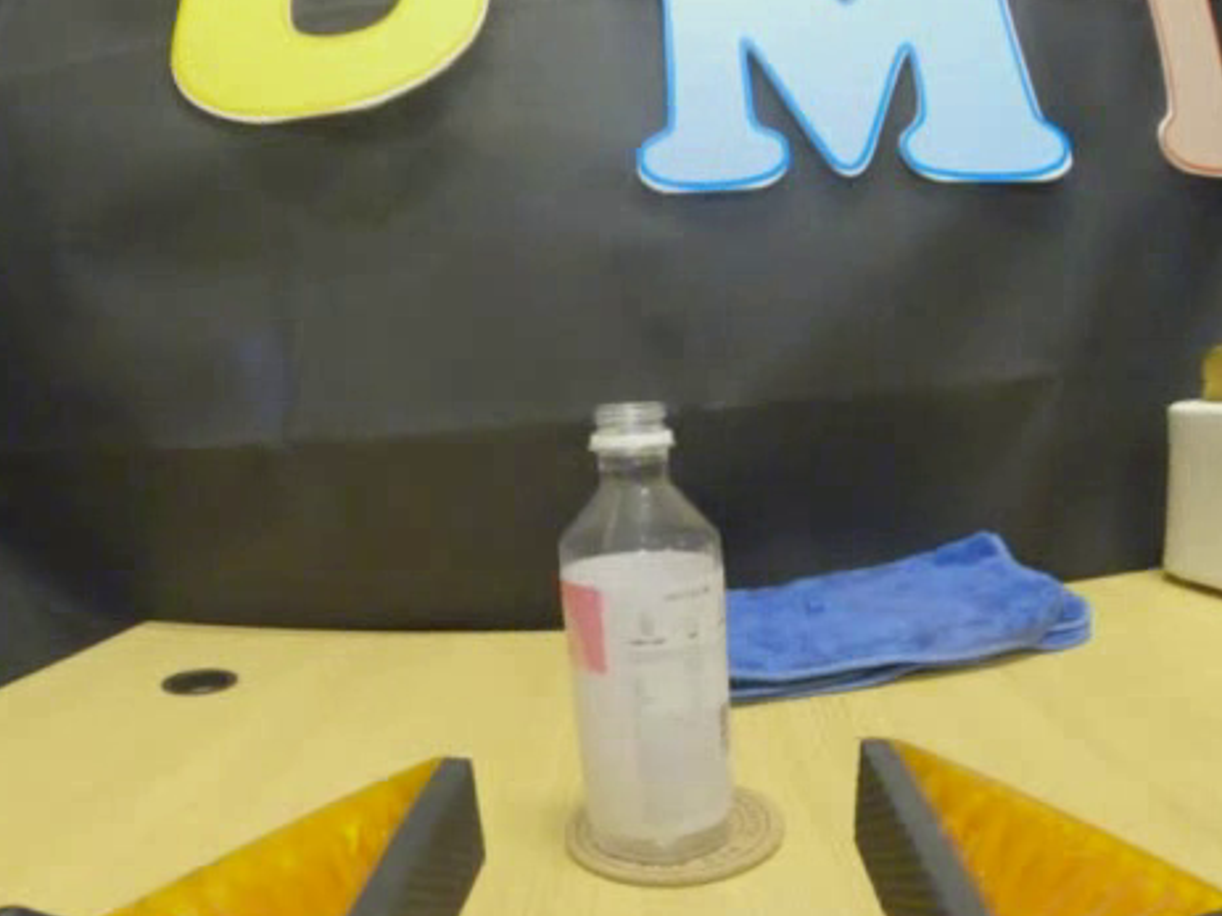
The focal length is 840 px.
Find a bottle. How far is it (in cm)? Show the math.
Position in the image: (634, 547)
Opposite edges: (565, 634), (723, 628)
Span in the image = √((723 - 565)² + (634 - 628)²) = 158 px
Physical span ≈ 5.4 cm
Distance from the camera = focal length × physical span / span in the image = 840 × 5.4 / 158 = 28.7 cm
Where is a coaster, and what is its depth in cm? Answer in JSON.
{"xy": [753, 832], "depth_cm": 29.1}
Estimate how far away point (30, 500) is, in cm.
58.1
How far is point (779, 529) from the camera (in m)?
0.61
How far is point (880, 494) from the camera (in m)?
0.61
